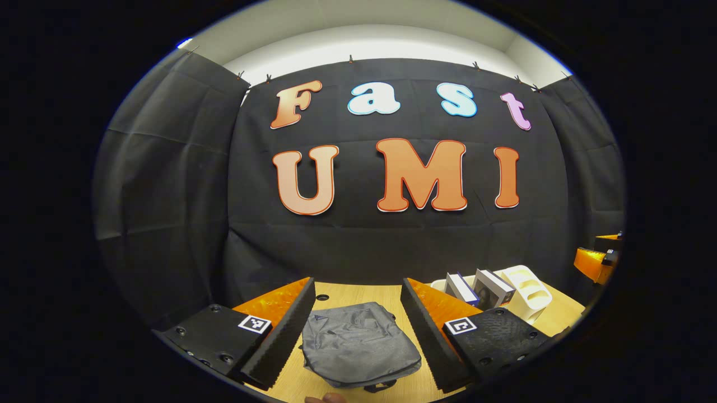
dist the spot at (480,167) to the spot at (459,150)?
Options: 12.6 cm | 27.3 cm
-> 12.6 cm
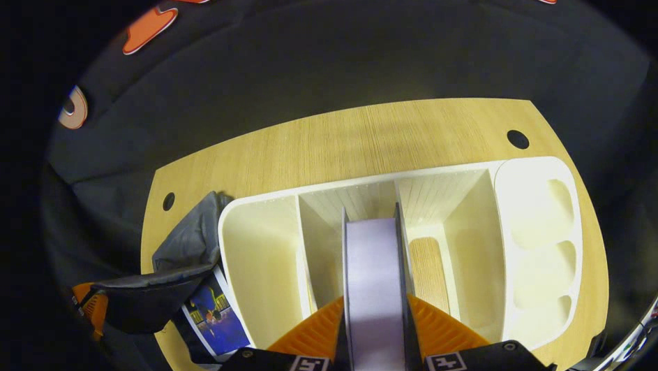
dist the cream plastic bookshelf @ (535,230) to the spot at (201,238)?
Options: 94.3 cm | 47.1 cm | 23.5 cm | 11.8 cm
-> 47.1 cm
